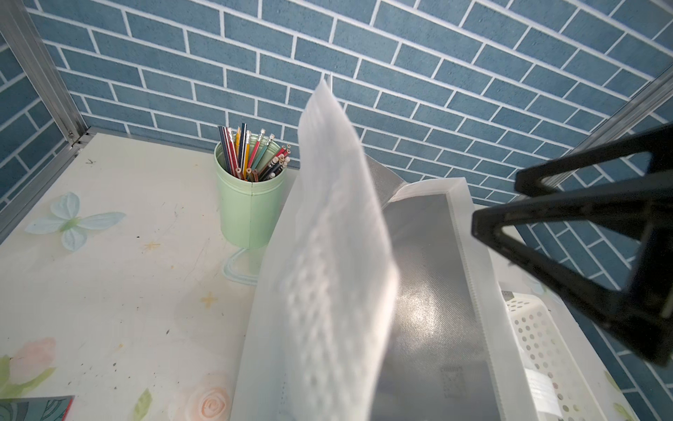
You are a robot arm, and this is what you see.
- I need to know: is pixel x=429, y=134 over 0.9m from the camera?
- no
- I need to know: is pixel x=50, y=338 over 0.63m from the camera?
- no
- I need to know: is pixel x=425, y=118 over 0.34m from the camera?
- yes
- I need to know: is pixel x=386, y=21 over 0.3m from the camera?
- yes
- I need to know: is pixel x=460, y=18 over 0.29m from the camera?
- yes
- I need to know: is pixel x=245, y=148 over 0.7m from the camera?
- no
